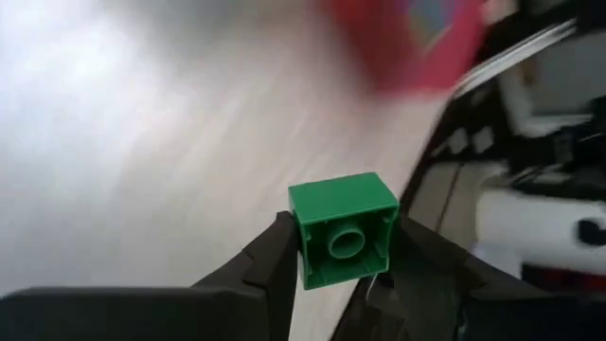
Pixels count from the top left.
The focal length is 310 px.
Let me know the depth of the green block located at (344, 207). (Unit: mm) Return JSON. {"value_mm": 92}
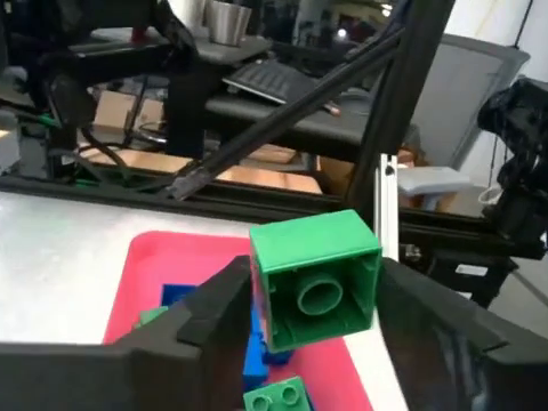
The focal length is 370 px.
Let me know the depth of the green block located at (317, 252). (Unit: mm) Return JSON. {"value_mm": 94}
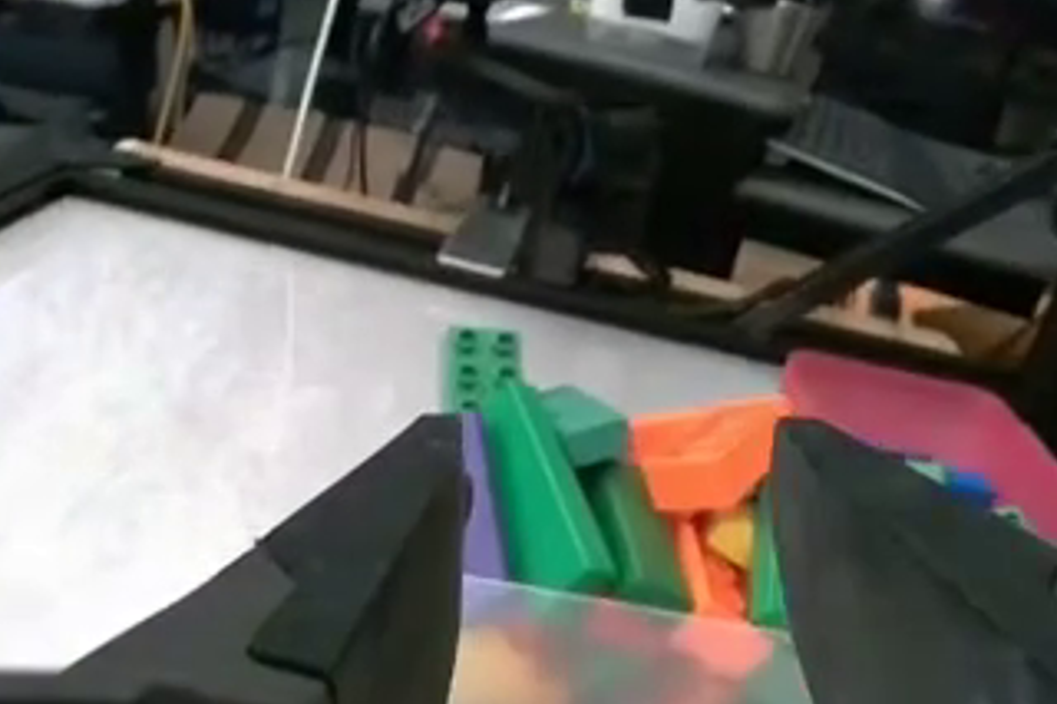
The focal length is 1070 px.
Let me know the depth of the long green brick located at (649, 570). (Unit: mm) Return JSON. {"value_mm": 359}
